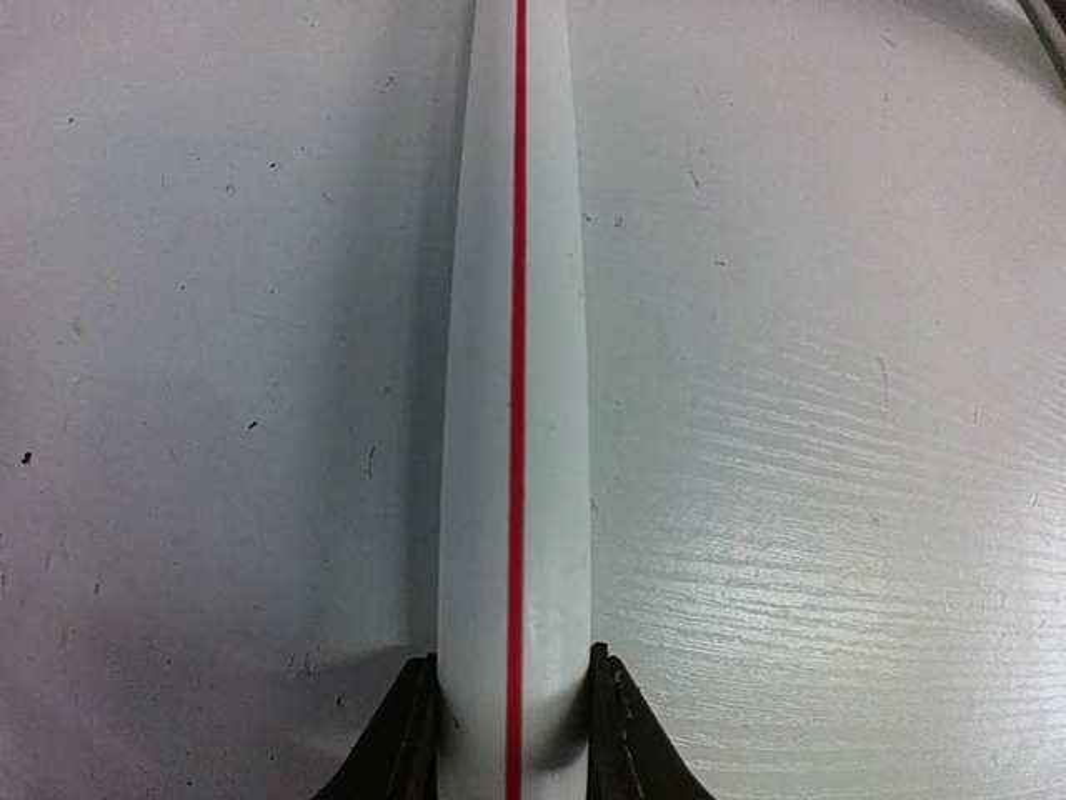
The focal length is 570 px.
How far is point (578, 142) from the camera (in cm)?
13.3
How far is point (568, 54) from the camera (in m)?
0.142
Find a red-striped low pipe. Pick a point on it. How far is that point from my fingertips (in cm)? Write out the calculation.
Where the fingertips would meet: pixel (520, 676), depth ≈ 9.4 cm
Red-striped low pipe: pixel (517, 617), depth ≈ 8.9 cm
Ahead = object depth - fingertip depth = 8.9 - 9.4 = -0.5 cm
Right of the fingertips ≈ -0.1 cm
Down from the fingertips ≈ -1.4 cm
Straight-line distance = √(ahead² + right² + down²) = √((-0.5)² + (-0.1)² + (-1.4)²) = 1.5 cm
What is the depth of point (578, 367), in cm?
11.1
